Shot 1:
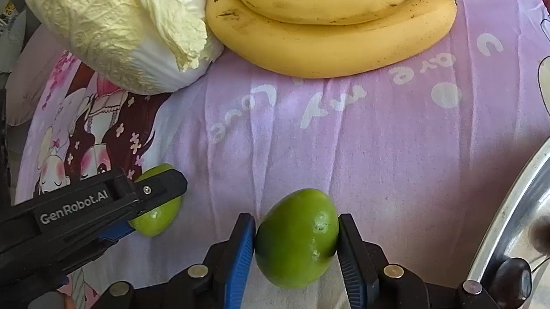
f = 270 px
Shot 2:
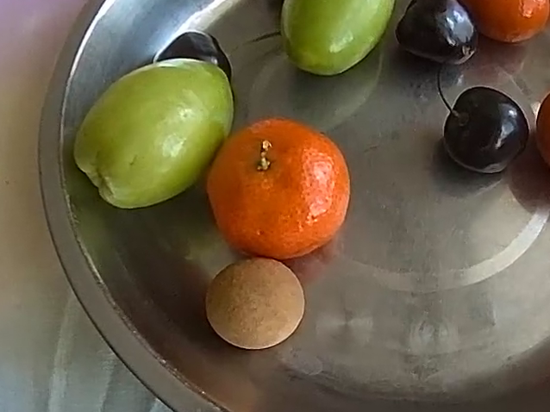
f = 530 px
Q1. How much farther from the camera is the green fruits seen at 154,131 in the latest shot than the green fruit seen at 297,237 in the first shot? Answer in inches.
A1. 1.4 inches

